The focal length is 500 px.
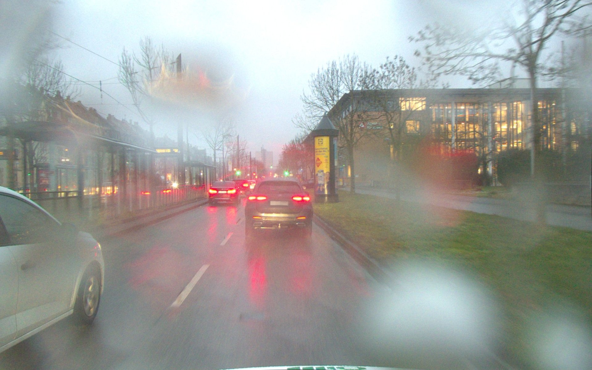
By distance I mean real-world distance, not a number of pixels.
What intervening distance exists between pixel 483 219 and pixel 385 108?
9.86m

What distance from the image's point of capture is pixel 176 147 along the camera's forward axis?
30627mm

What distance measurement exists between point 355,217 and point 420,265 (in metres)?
9.55

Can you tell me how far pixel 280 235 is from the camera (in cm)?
1286

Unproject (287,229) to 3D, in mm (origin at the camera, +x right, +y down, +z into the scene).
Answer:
(-348, 1177, 12876)

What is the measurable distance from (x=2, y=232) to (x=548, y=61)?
1172 centimetres

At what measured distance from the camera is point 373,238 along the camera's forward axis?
12.0 m

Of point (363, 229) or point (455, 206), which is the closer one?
point (363, 229)

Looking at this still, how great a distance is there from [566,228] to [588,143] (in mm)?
18078

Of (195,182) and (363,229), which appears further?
(195,182)

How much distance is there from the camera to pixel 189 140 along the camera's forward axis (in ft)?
116

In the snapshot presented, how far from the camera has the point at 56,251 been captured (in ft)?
14.7

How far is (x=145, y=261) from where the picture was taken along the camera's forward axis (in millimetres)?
9329

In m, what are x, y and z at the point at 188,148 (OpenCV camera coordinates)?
(-7.98, -2.27, 35.34)

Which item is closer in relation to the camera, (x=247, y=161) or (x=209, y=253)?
(x=209, y=253)

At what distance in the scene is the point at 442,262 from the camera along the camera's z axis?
8035mm

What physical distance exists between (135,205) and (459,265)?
42.3ft

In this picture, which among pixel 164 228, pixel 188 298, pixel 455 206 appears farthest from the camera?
pixel 455 206

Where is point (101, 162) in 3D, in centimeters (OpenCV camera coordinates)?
(-586, -53, 1460)

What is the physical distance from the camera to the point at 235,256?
12578mm

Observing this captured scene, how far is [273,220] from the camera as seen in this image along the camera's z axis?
12851mm

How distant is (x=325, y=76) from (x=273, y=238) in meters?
25.1

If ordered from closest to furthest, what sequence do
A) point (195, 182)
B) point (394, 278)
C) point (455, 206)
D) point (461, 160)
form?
point (394, 278), point (455, 206), point (195, 182), point (461, 160)
